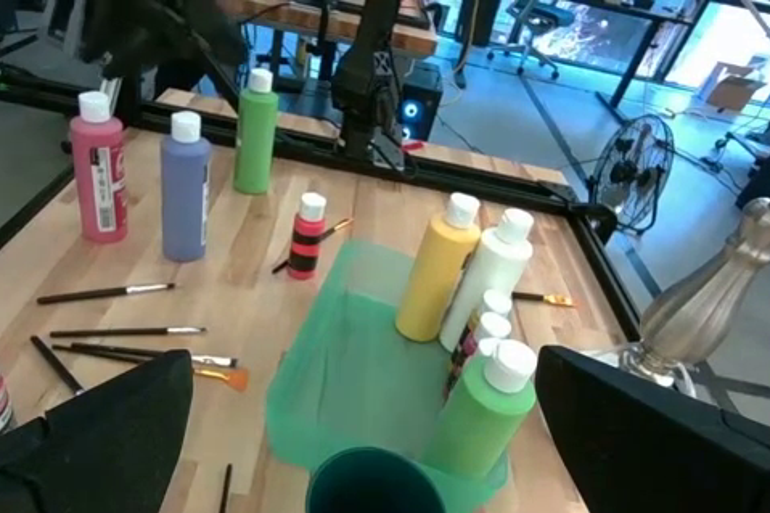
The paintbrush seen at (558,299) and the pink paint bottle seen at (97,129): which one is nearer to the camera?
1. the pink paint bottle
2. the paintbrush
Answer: 1
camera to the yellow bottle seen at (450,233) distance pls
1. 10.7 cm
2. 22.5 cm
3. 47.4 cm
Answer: 3
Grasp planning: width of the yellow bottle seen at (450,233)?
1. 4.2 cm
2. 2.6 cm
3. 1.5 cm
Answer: 1
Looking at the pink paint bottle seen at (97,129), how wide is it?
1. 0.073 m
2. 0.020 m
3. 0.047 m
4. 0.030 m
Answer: 3
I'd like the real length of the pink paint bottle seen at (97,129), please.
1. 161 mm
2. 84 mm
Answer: 1
